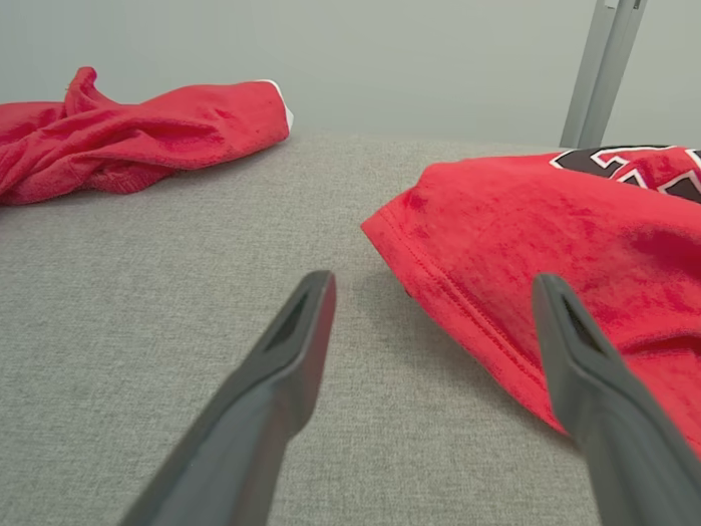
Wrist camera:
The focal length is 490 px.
- Compare pixel <506, 228> with pixel <210, 433>: which one is closer to the camera? Reply in plain English.
- Between pixel <210, 433> and pixel <506, 228>, the nearer to the camera turns out to be pixel <210, 433>.
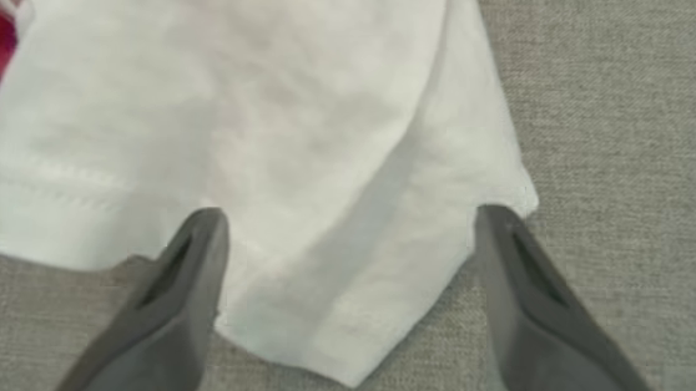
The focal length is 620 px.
- Compare pixel <109, 219> with pixel <24, 287>: which one is closer to the camera? Reply in plain English.
- Between pixel <24, 287> and pixel <109, 219>, the nearer to the camera turns out to be pixel <109, 219>.
